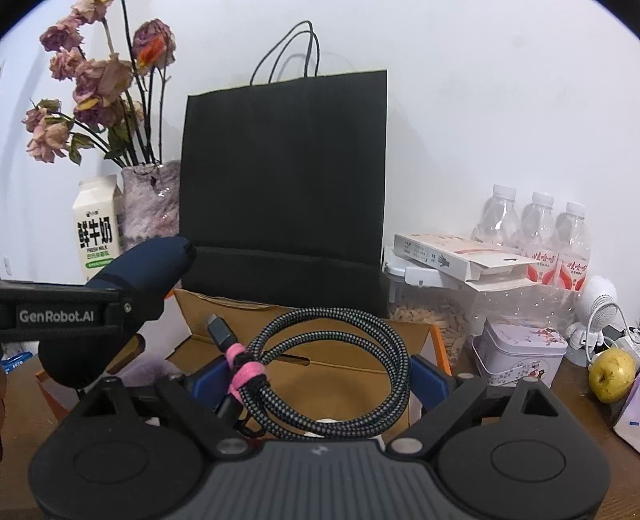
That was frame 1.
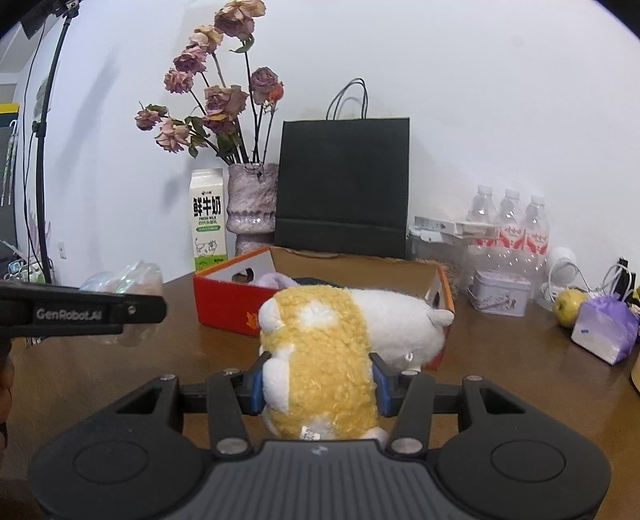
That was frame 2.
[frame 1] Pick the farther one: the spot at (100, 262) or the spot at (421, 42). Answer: The spot at (100, 262)
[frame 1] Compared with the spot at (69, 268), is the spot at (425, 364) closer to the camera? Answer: Yes
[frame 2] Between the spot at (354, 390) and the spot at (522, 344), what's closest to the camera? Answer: The spot at (354, 390)
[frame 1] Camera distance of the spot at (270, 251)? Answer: Approximately 32.8 cm
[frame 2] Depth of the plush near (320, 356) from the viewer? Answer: Approximately 11.7 cm
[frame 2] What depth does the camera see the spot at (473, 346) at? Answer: Approximately 35.5 cm
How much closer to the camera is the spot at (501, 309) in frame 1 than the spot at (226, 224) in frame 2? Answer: 26.3 cm
